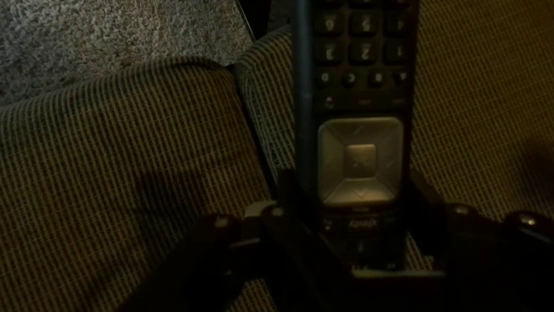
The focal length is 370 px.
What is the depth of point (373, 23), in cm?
12.8
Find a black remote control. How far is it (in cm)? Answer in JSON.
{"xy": [353, 20], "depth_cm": 12.7}
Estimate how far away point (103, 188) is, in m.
0.311
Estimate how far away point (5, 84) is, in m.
0.725
